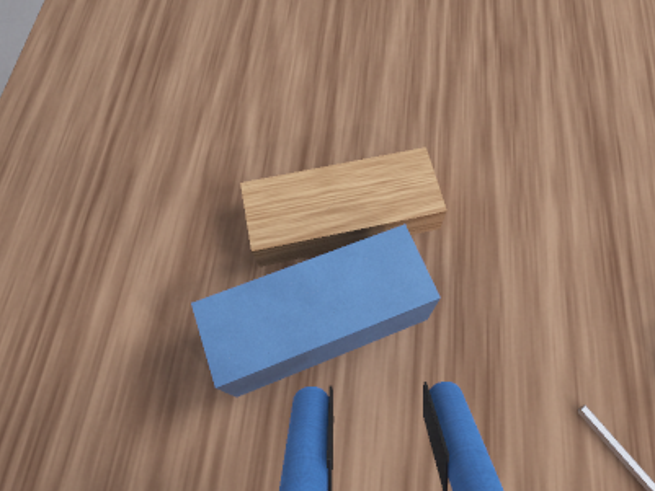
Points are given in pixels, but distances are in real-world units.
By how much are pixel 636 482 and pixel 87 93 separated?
348 mm

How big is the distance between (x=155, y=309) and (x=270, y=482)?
0.10 m

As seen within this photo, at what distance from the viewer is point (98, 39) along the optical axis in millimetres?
319

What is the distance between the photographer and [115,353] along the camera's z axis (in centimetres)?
24.6

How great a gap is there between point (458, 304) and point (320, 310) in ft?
0.26

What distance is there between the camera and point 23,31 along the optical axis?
59.40 inches

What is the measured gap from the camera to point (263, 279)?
0.21 metres

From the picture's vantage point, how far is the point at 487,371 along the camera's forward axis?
0.767ft

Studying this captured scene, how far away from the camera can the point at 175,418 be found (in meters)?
0.23

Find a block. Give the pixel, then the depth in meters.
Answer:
[314, 310], 0.208 meters

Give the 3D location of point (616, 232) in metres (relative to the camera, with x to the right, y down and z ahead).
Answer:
(0.154, -0.007, 0.256)

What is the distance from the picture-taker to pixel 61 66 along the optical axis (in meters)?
0.31

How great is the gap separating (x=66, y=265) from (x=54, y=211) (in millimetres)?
33

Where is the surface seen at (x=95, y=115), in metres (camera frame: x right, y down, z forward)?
(-0.132, -0.075, 0.298)

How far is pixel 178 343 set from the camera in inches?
9.70
